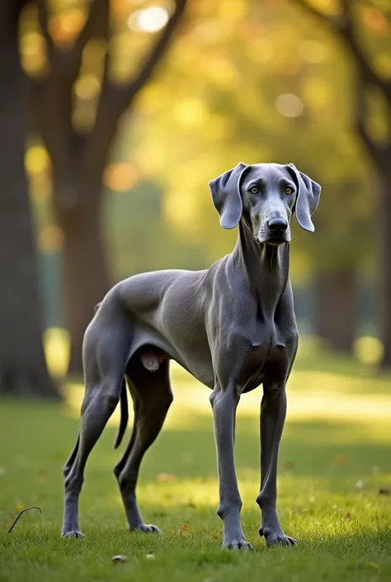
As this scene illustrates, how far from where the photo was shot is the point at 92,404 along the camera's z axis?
6.98 metres

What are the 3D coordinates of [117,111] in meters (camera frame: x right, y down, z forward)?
(-1.59, -3.67, 21.61)

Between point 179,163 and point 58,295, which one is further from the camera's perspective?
point 58,295

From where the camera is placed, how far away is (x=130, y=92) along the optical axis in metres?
21.6

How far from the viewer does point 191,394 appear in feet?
67.5

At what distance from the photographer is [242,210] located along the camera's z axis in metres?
6.04

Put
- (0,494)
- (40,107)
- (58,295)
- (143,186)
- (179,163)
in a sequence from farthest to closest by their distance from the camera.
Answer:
(58,295) → (143,186) → (179,163) → (40,107) → (0,494)

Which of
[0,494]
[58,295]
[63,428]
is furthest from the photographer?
[58,295]

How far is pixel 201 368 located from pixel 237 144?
82.3ft

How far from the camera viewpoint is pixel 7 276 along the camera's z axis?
57.1 feet

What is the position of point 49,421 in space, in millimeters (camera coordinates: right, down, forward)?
(-2045, 1820, 14781)

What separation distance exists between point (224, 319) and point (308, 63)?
2710 centimetres

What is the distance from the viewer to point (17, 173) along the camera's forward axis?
57.0 ft

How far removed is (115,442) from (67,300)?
53.7 ft

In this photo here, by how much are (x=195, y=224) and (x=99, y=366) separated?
28.2m

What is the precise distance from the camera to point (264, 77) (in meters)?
32.2

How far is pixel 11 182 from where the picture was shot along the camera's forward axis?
56.7ft

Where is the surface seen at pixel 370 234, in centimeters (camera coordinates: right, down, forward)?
(544, -174, 3288)

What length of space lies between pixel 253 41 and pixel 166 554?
26.3 m

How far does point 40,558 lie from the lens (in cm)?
558

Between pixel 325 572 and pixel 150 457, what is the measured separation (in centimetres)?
681

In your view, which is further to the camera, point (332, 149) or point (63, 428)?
point (332, 149)

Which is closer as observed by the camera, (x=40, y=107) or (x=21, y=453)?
(x=21, y=453)
